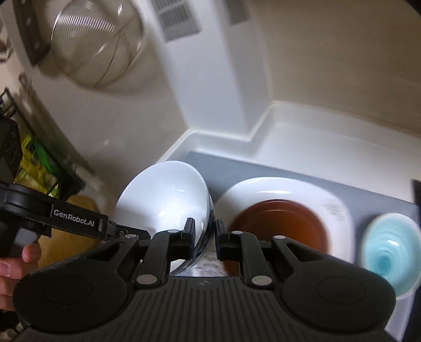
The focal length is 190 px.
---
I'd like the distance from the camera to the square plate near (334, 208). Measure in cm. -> 24.1
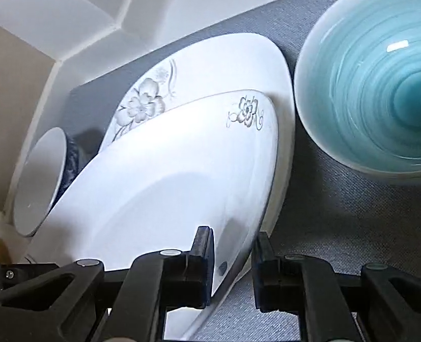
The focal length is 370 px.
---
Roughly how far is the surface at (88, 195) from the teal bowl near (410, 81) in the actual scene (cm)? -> 22.9
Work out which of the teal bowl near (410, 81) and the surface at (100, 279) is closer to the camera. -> surface at (100, 279)
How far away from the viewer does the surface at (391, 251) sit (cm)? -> 17.8
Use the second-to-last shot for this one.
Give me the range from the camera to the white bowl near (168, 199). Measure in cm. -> 19.2
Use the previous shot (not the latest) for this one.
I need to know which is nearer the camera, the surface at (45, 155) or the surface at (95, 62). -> surface at (95, 62)
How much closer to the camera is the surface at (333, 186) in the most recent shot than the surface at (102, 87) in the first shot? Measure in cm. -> 4.4
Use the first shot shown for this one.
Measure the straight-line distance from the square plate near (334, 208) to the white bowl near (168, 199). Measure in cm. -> 23.2
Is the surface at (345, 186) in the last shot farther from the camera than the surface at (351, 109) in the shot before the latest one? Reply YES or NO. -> NO.
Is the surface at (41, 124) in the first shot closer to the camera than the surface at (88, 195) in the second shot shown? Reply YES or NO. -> NO.
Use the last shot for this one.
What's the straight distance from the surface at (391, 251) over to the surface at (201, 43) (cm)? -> 21.8
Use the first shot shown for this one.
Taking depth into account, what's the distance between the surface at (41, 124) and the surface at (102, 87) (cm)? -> 37.5
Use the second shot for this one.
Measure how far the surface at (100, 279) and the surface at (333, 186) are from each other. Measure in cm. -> 16.1
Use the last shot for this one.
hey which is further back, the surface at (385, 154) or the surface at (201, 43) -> surface at (201, 43)
